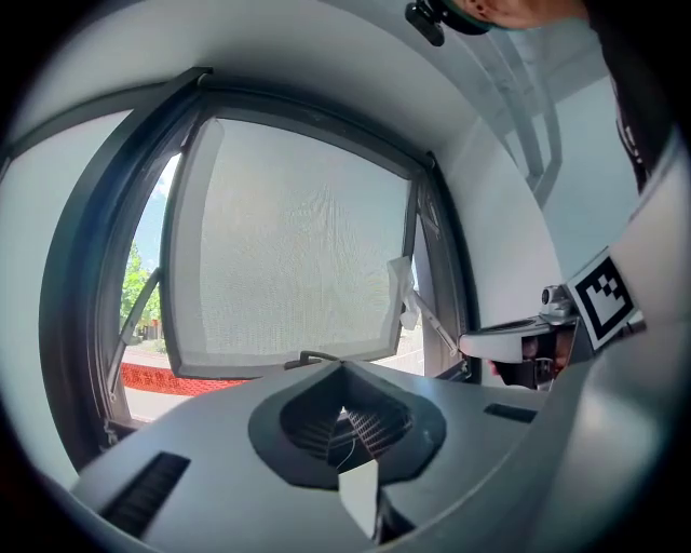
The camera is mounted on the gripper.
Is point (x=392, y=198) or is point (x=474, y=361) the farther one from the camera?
Point (x=392, y=198)
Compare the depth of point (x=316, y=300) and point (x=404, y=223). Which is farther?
Point (x=404, y=223)
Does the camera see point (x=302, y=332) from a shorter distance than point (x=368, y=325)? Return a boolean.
True
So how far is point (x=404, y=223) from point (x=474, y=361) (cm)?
56.6 centimetres
